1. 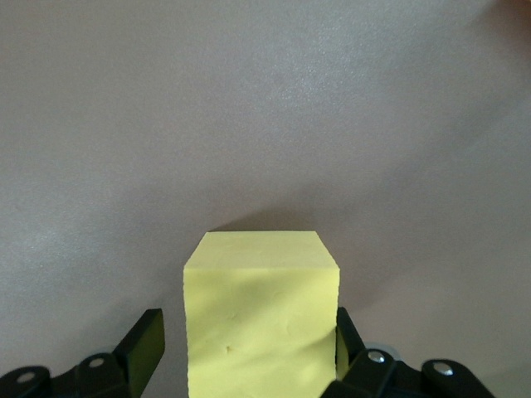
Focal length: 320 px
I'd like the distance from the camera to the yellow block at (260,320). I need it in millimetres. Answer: 127 mm
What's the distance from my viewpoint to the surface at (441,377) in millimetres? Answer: 95 mm
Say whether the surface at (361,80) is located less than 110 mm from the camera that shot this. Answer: no
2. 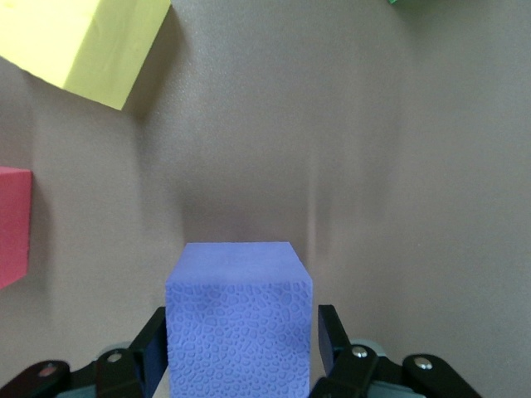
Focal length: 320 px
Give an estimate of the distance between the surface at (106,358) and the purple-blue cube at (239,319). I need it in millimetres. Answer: 49 mm
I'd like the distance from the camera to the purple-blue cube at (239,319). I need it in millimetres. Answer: 129 mm
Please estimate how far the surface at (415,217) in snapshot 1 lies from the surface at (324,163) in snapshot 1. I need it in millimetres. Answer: 62 mm
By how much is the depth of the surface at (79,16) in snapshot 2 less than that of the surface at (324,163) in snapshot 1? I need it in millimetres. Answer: 68 mm
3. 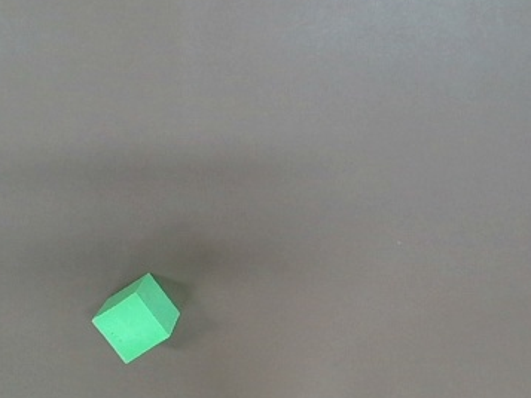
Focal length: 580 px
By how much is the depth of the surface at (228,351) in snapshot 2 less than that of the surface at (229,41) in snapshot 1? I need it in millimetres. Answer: 36 mm
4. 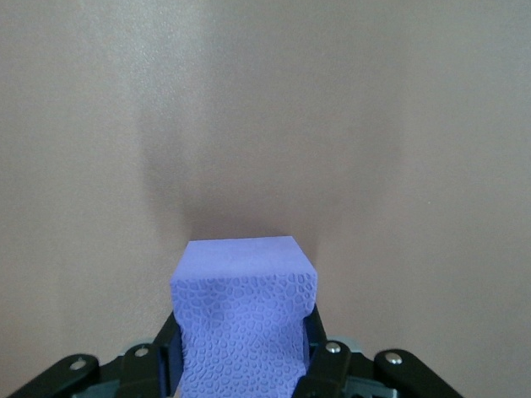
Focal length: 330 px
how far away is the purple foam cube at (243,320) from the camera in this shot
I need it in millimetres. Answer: 131 mm
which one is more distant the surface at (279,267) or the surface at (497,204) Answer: the surface at (497,204)
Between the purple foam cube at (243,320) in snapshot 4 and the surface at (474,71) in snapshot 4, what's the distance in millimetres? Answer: 190 mm
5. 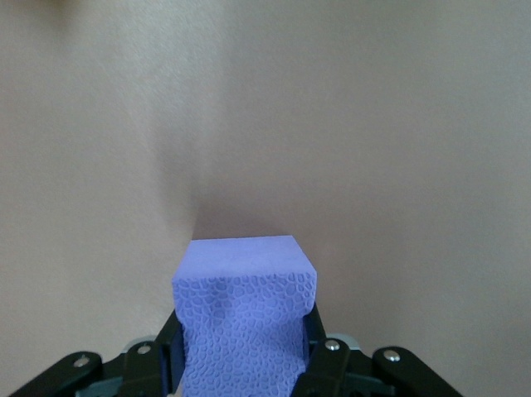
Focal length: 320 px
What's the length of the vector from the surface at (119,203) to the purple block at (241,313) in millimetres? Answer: 100 mm
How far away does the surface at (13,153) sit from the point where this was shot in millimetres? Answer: 173 mm
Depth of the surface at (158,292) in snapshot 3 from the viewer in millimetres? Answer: 652 mm
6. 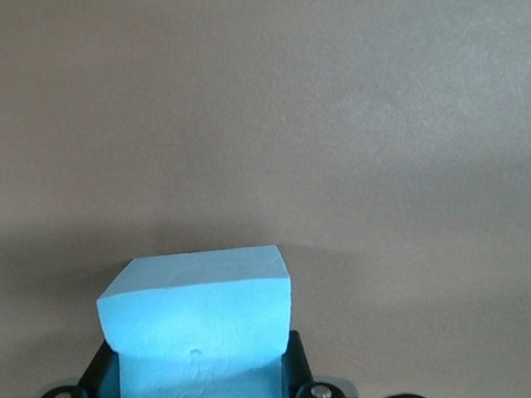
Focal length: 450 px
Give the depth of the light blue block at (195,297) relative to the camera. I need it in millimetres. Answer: 133 mm
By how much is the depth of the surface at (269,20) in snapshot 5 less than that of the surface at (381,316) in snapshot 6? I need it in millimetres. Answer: 31 mm
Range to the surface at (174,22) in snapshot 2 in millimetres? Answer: 167 mm
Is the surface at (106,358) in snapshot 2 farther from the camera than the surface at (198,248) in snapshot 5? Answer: no
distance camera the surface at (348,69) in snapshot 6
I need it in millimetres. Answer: 197 mm
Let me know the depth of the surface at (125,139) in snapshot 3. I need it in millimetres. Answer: 631 mm
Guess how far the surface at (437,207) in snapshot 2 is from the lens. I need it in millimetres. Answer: 194 mm
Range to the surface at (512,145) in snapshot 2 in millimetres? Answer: 193 mm
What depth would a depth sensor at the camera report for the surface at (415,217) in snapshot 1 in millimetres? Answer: 185 mm
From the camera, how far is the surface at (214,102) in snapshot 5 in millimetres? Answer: 178 mm
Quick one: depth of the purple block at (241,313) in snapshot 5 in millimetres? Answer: 130 mm
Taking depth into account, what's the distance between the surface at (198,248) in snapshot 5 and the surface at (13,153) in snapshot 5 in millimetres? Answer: 115 mm
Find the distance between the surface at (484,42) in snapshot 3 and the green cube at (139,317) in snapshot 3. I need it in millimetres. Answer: 459 mm
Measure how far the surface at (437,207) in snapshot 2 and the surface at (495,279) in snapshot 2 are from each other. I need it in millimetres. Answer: 66 mm
